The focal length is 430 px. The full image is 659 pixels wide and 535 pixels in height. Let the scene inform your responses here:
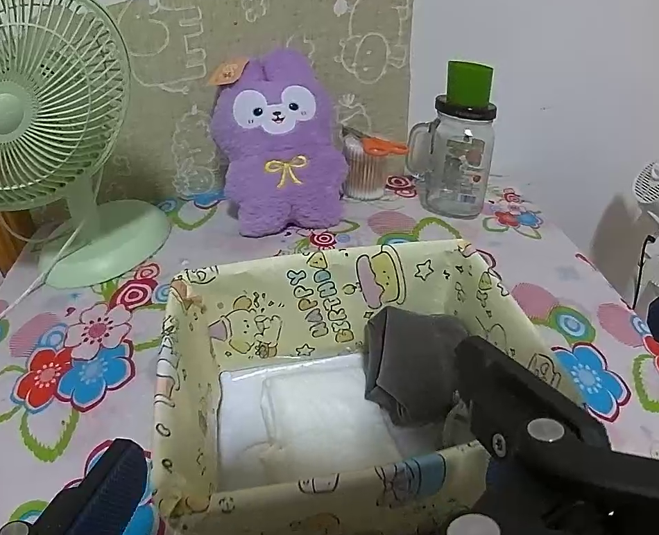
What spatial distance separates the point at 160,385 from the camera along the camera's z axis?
7.02 inches

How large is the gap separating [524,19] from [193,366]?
62.1 cm

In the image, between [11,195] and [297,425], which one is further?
[11,195]

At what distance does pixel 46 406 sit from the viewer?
0.276 m

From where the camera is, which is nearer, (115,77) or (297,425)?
(297,425)

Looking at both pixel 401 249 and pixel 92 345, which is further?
pixel 92 345

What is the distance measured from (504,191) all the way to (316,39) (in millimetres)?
333

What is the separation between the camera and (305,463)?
0.220 meters

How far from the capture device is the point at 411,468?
14.5 centimetres

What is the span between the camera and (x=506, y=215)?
522 millimetres

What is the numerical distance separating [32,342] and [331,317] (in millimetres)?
291

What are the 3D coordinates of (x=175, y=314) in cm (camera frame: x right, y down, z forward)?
(-8.4, 2.4, 22.0)

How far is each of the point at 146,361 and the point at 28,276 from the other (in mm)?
251

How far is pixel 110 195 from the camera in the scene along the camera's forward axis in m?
0.544

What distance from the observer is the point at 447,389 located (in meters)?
0.238

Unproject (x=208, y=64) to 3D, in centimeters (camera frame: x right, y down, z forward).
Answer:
(-14.7, -26.1, 47.9)

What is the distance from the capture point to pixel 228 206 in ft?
1.756

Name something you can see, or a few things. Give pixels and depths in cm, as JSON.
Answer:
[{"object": "purple plush", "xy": [281, 143], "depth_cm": 44.1}, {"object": "green desk fan", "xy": [25, 116], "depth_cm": 26.2}, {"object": "folded grey cloth", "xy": [413, 366], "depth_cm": 24.6}, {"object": "cotton-swab cup", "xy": [368, 168], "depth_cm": 51.7}, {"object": "yellow cartoon-print box", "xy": [309, 488], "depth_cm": 13.9}, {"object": "green lid", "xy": [469, 85], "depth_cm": 42.5}]
